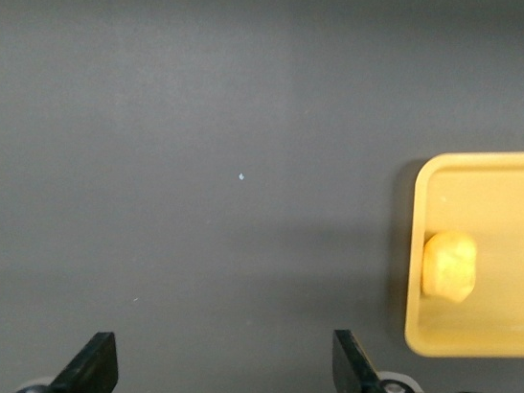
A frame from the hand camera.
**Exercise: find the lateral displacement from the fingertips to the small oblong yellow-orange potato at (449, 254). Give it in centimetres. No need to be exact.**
right: 25

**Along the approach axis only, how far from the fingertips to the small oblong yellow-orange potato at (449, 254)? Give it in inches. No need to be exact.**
11

